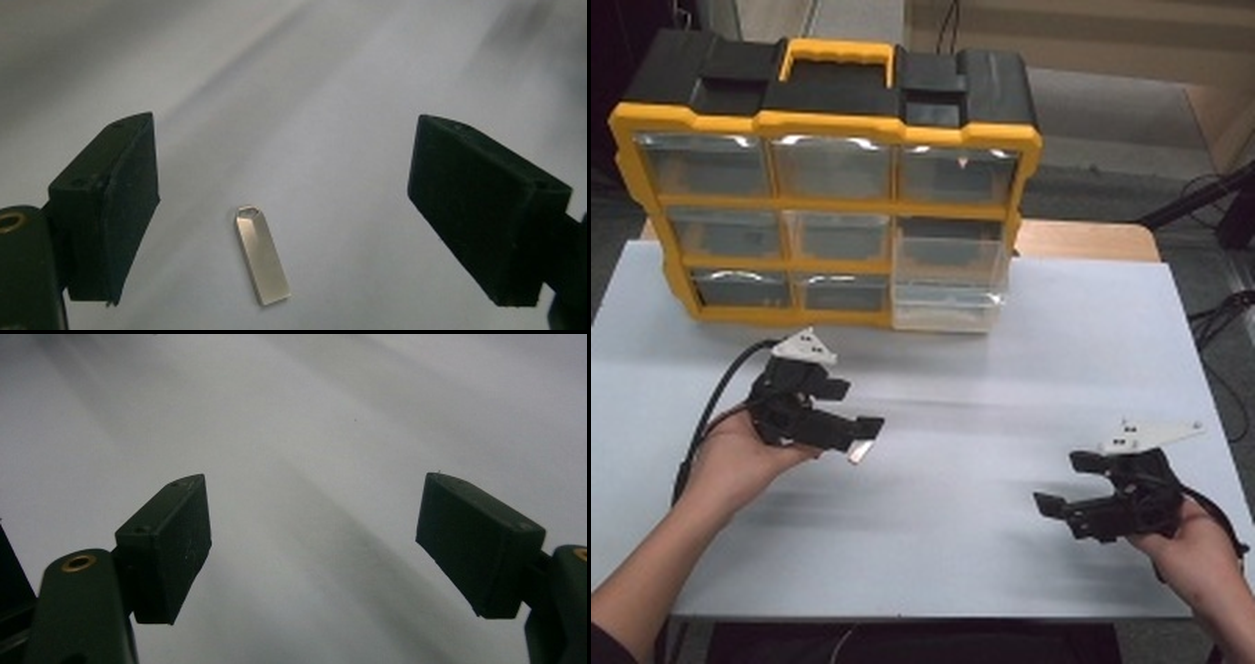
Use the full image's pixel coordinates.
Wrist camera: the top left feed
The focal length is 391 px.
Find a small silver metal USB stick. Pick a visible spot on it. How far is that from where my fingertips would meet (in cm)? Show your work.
Where the fingertips would meet: at (278, 141), depth ~ 11.2 cm
Small silver metal USB stick: at (263, 254), depth ~ 15.5 cm
Forward = object depth - fingertip depth = 15.5 - 11.2 = 4.3 cm
Right of the fingertips ~ -0.2 cm
Down from the fingertips ~ 4.5 cm
Total distance = sqrt(forward**2 + right**2 + down**2) = sqrt(4.3**2 + (-0.2)**2 + 4.5**2) = 6.2 cm
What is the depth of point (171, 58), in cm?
19.3
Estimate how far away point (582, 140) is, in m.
0.24
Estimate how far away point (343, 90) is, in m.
0.21
